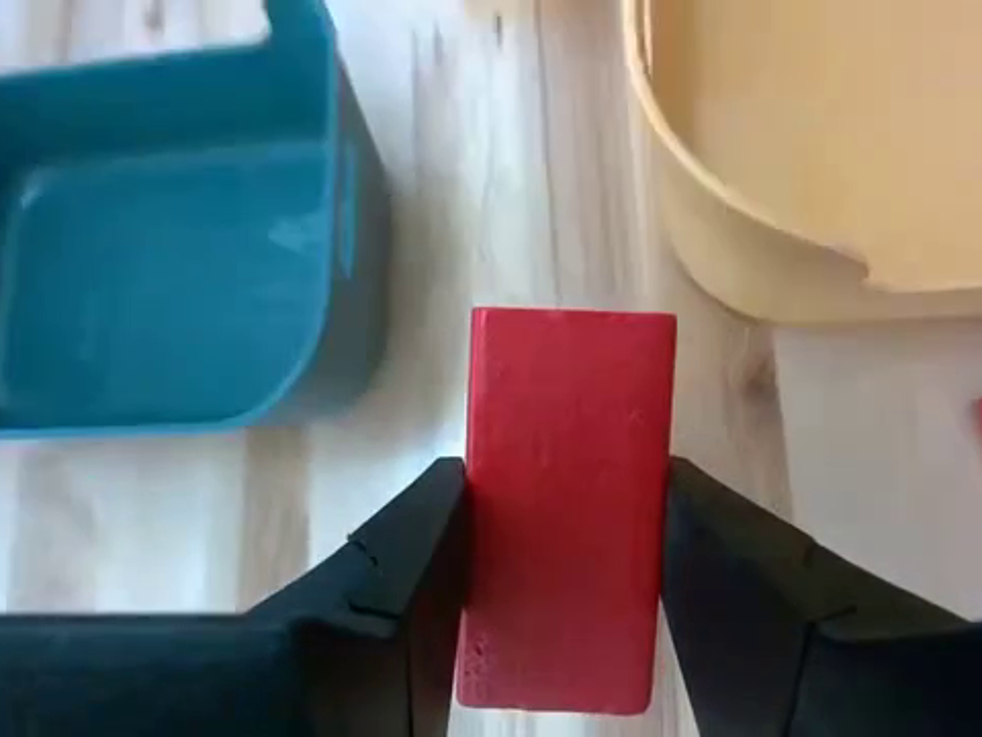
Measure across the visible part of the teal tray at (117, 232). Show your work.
Real span ≈ 14.1 cm
Edge pixels: (108, 65), (119, 431)
Apparent span = sqrt((119 - 108)^2 + (431 - 65)^2) = 366 px
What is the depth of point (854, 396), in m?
0.228
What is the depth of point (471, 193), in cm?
26.5
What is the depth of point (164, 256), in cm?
28.0
